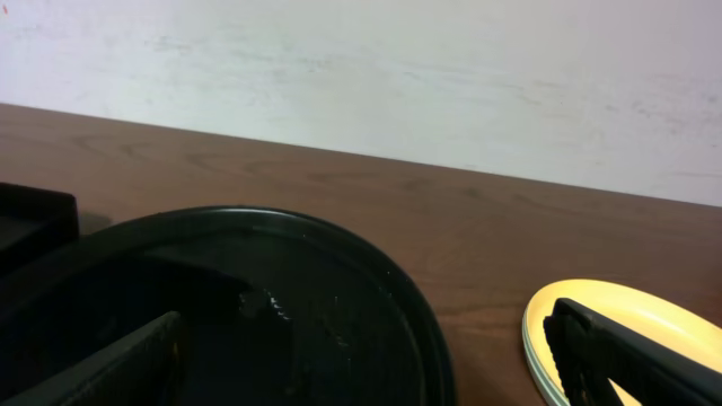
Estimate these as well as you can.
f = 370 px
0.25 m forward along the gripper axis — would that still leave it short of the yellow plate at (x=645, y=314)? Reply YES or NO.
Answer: NO.
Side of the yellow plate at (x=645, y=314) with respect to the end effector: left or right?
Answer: Right.
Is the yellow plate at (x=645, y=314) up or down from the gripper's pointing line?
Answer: Down.
